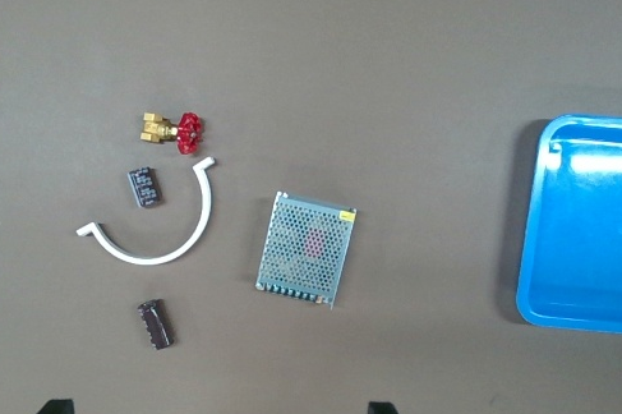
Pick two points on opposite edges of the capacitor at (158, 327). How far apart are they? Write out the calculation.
Actual span ≈ 6.6 cm
Edges: (148, 300), (166, 347)
Apparent span = √((166 - 148)² + (347 - 300)²) = 50 px
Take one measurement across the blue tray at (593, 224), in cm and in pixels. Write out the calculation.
Actual span ≈ 26.1 cm
Edges: (585, 328), (603, 117)
Apparent span = √((603 - 585)² + (328 - 117)²) = 212 px
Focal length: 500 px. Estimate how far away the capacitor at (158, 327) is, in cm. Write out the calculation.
Depth = focal length × actual span / apparent span = 500 × 6.6 / 50 = 66.0 cm
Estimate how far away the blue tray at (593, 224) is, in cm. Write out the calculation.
Depth = focal length × actual span / apparent span = 500 × 26.1 / 212 = 61.6 cm
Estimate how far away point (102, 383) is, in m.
0.677
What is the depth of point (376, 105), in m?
0.629
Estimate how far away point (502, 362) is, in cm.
65.8
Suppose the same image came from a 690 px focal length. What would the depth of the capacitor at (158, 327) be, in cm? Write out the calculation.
Depth = focal length × actual span / apparent span = 690 × 6.6 / 50 = 91.1 cm
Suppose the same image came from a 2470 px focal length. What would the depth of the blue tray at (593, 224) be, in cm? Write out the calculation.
Depth = focal length × actual span / apparent span = 2470 × 26.1 / 212 = 304.1 cm
